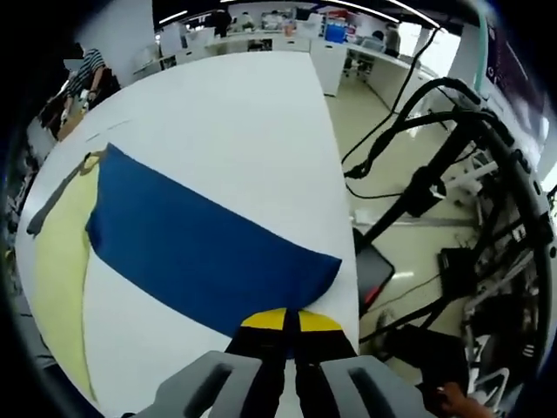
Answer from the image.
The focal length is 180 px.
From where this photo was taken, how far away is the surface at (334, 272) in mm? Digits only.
129
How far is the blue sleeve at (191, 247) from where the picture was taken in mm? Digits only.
144
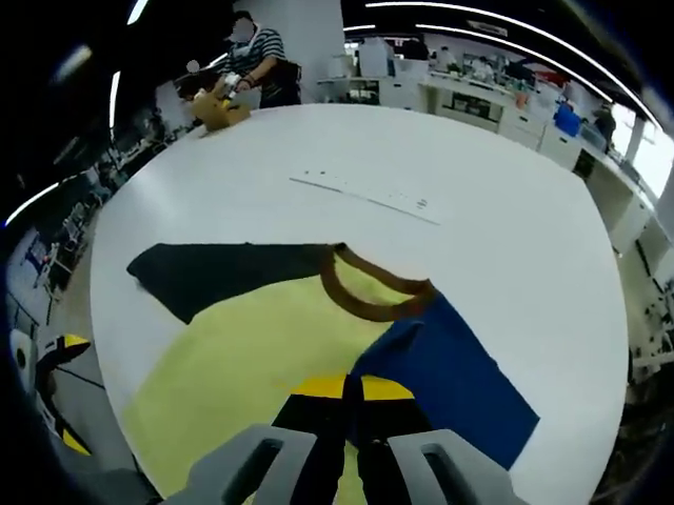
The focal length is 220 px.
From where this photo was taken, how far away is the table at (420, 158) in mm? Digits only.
422
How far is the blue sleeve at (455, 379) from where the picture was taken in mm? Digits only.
175
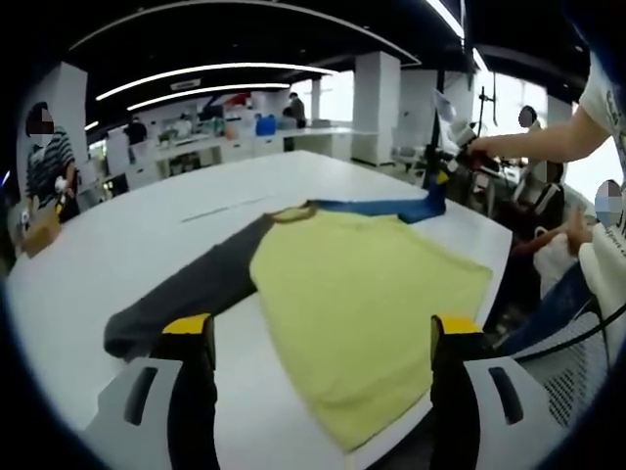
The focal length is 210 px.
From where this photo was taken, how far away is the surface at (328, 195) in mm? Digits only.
585
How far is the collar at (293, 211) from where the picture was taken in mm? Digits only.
468
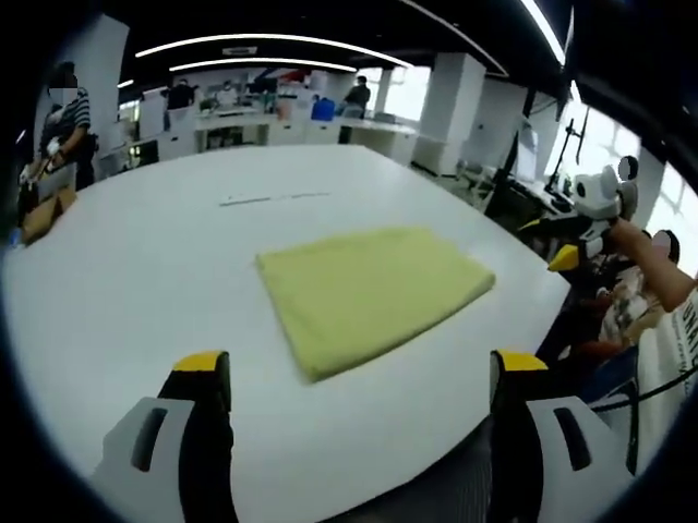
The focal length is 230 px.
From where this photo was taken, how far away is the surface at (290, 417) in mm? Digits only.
173
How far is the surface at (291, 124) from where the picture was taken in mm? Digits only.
2030
